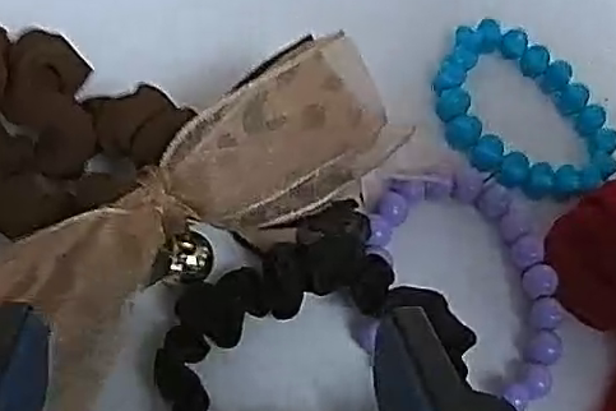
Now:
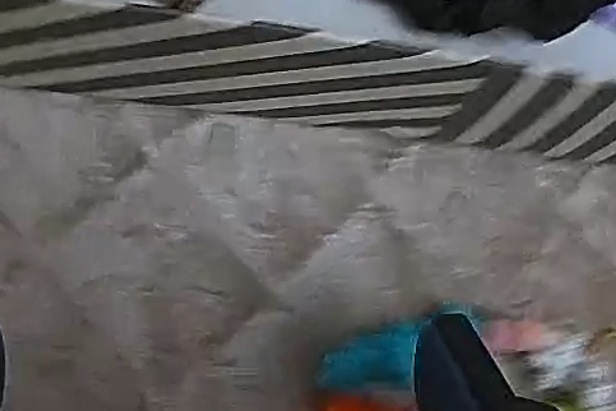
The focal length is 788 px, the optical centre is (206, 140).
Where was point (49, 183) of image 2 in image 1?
out of view
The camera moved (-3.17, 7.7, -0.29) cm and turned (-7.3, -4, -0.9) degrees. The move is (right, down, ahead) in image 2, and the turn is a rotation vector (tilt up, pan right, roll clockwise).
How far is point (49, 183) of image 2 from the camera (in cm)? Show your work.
In image 1: out of view, so can't triangulate
Estimated depth ≈ 15.1 cm
